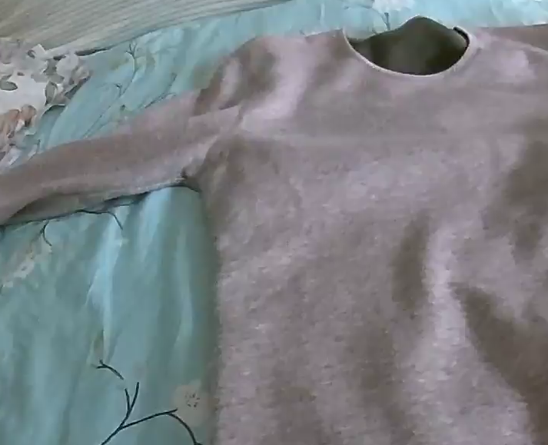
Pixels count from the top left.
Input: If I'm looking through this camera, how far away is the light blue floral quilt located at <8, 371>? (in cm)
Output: 29.2 cm
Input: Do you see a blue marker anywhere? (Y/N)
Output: N
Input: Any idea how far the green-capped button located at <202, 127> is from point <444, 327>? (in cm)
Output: Green-capped button not found
